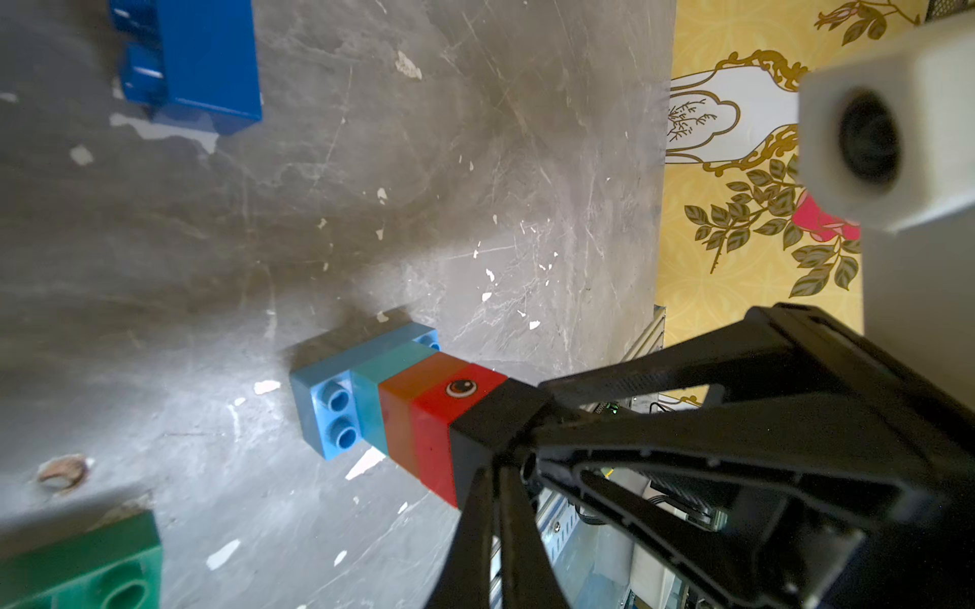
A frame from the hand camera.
(1) Turn the picture a quarter turn clockwise: would the green brick at (99, 569) be above or below the blue brick at (320, 417)?
Solution: Above.
(2) If this image were projected onto a thin translucent screen, which side of the green brick at (99, 569) would the blue brick at (320, 417) seem to be on, left or right, to someone standing behind the screen?
Solution: Left.
(3) With view-space z negative in front of the camera, would the blue brick at (320, 417) or the green brick at (99, 569) have a z of smaller magnitude? Answer the blue brick at (320, 417) or the green brick at (99, 569).
Solution: The green brick.
(4) Towing the green brick at (99, 569) and the blue brick at (320, 417) away from the lens together, is the green brick at (99, 569) the trailing one?
Solution: Yes.
